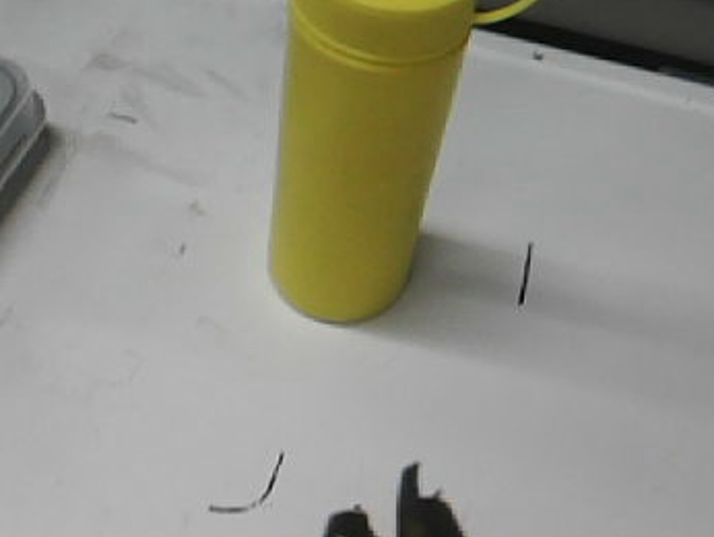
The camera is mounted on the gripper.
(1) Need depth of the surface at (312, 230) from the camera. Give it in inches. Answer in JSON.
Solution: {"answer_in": 15.8}
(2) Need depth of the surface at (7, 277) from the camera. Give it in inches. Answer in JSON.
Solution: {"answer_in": 17.2}
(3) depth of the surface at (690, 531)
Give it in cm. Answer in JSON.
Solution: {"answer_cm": 40.2}
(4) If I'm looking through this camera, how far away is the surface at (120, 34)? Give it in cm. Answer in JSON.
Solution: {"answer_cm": 54.3}
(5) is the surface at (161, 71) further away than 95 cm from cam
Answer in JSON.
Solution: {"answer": false}
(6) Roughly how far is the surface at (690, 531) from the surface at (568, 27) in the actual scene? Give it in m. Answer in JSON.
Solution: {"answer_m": 0.302}
